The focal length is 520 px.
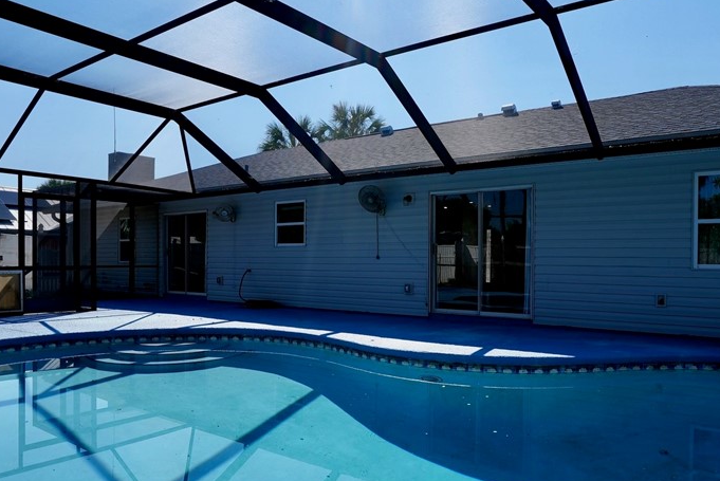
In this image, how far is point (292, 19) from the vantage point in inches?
234

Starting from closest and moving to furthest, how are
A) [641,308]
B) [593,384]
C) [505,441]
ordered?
[505,441] → [593,384] → [641,308]

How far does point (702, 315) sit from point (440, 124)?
6.48 meters

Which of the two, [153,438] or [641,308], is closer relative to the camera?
[153,438]

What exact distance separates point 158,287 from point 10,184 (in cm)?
423

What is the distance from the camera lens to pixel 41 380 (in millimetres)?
6101

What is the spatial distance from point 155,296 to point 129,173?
400 centimetres

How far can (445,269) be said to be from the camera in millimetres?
9176

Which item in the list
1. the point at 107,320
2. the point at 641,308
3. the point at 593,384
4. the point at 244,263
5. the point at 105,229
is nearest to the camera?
the point at 593,384

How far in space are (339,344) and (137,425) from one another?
8.83ft

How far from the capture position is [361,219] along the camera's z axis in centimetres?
1013

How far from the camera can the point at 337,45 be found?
647 centimetres

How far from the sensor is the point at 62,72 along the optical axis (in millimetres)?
7595

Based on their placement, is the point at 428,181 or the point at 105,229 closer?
the point at 428,181

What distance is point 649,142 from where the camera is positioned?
6783mm

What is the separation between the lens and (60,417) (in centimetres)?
495

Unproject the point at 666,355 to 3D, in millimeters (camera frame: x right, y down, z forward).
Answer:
(3367, 1267, 5458)

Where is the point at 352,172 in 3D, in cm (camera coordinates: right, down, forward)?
(-10, -121, 965)

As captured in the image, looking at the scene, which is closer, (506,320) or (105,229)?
(506,320)

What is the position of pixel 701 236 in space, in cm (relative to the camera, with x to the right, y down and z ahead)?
(466, -5, 683)

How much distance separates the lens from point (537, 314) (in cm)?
806

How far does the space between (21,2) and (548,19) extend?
5.54 m

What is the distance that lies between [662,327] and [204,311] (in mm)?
7966
